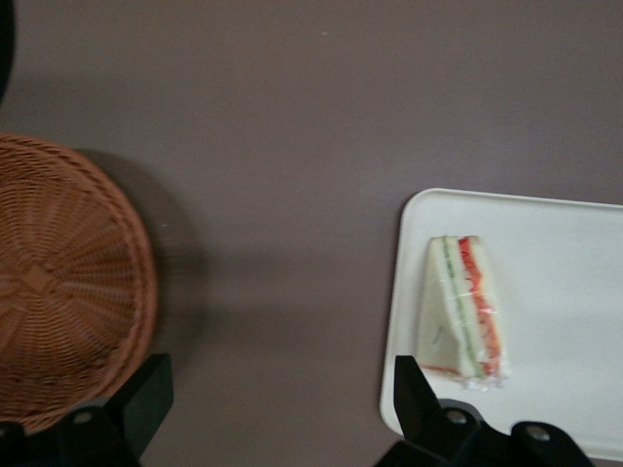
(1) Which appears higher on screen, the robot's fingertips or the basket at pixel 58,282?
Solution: In the photo, the basket at pixel 58,282 appears higher than the robot's fingertips.
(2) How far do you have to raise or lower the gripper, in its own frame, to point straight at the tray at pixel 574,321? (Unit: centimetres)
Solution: In gripper coordinates, the vertical correction needed to align with the tray at pixel 574,321 is 7.2 cm down.
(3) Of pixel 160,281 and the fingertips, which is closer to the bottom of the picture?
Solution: The fingertips are nearer the bottom of the picture than pixel 160,281.
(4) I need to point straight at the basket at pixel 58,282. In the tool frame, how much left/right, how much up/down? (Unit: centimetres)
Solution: The in-plane displacement from the gripper axis to the basket at pixel 58,282 amounts to 26.0 cm to the left and 3.4 cm down.
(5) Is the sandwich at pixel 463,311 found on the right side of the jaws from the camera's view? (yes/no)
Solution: yes
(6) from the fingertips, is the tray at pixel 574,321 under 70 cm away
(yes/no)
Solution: yes
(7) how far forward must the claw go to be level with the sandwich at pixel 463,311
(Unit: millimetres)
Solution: 163 mm forward.
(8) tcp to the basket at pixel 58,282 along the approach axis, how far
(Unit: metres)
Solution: Something like 0.238 m.
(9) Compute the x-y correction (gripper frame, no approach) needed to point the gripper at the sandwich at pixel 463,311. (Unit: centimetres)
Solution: It's 14.5 cm to the right and 4.0 cm down.
